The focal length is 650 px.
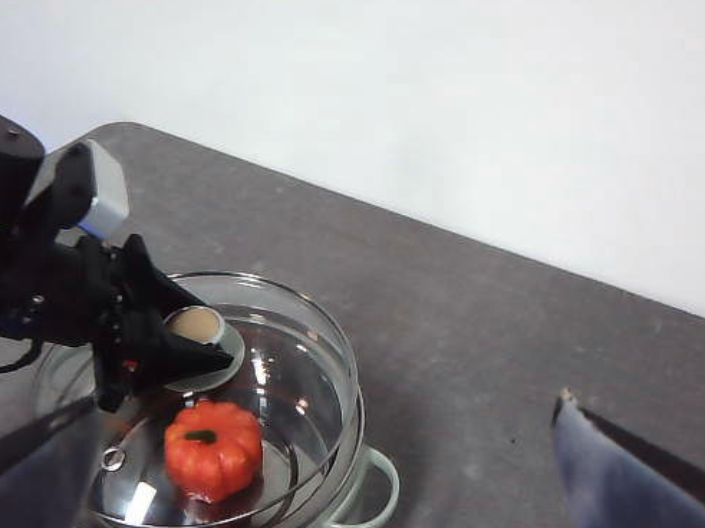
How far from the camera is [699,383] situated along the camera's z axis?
0.71 meters

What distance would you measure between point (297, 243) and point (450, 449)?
0.36m

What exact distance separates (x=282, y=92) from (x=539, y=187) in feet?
1.24

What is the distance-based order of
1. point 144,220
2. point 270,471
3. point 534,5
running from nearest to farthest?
point 270,471 < point 534,5 < point 144,220

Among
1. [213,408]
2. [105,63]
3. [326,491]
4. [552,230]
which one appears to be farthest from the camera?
[105,63]

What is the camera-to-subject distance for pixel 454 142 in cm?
83.8

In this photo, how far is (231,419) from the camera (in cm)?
51.1

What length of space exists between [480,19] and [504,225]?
0.27 metres

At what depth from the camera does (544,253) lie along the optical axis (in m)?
0.86

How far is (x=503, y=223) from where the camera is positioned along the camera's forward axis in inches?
34.13

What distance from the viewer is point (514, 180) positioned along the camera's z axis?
0.83 m

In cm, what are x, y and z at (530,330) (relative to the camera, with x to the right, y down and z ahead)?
(20.8, 7.8, 76.3)

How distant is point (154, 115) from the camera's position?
1069 millimetres

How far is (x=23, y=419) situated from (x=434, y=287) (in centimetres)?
48.2

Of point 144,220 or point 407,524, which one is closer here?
point 407,524

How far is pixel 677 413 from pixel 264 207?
0.58 metres

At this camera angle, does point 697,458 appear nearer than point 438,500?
No

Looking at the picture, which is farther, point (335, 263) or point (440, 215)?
point (440, 215)

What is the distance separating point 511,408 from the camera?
0.68 meters

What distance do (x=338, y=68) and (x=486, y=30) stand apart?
0.671ft

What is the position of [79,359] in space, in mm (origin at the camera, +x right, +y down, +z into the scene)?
(-226, 79, 528)

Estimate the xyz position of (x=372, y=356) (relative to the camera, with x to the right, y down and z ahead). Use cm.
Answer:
(2.2, 10.4, 71.9)

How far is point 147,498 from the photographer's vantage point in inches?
20.96
